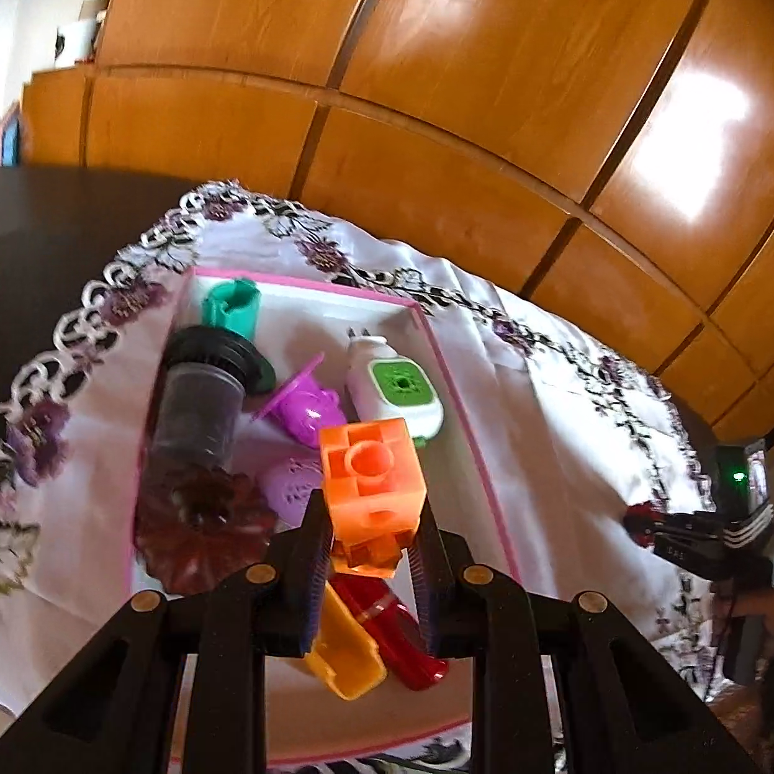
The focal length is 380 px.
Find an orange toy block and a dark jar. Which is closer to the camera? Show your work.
Orange toy block: pixel (373, 483), depth ≈ 8.7 cm
Dark jar: pixel (202, 402), depth ≈ 17.1 cm
Compare the depths: 8.7 < 17.1
Answer: orange toy block
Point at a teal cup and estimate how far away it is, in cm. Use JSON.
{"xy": [233, 306], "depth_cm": 21.2}
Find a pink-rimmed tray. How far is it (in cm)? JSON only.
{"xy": [469, 439], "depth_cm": 23.8}
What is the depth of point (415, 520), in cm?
9.5
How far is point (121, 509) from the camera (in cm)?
16.3
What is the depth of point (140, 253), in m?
0.290
